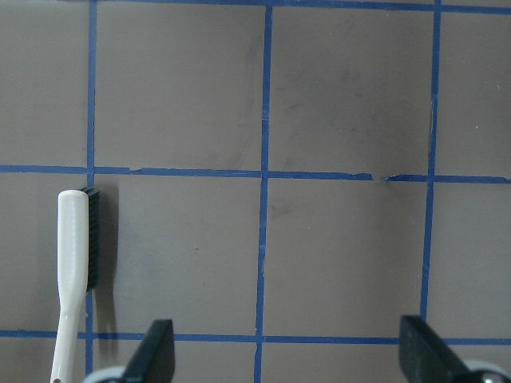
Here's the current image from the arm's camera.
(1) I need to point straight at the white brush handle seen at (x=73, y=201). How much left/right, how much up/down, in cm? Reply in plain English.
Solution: The in-plane displacement between the gripper axis and the white brush handle seen at (x=73, y=201) amounts to 24.4 cm to the left and 1.7 cm up.
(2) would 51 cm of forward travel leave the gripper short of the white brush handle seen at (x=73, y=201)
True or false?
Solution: false
